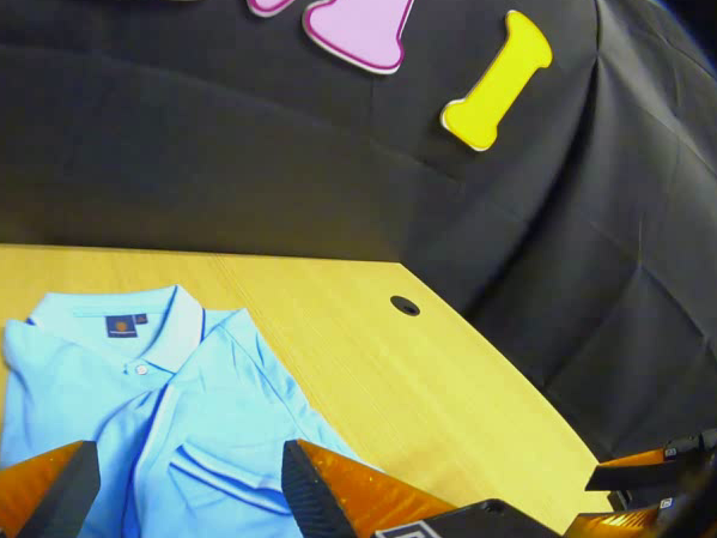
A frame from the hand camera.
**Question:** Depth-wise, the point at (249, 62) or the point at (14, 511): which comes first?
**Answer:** The point at (14, 511)

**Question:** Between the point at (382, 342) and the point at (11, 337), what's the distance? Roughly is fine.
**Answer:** 38 centimetres

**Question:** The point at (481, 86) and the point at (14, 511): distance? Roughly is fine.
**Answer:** 66 centimetres

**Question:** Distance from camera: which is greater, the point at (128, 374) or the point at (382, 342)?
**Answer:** The point at (382, 342)

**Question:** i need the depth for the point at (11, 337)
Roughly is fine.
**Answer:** 20 centimetres

